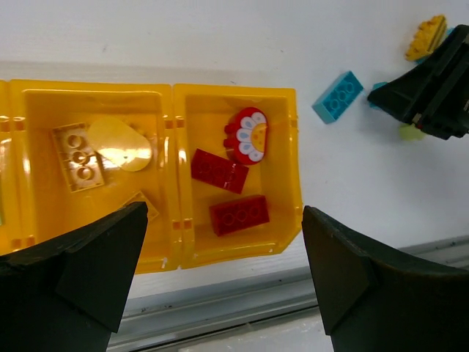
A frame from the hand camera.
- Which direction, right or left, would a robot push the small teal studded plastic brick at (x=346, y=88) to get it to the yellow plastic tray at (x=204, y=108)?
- left
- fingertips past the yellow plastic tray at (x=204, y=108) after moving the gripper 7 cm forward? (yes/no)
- no
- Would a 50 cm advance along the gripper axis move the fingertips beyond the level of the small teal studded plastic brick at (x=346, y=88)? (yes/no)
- yes
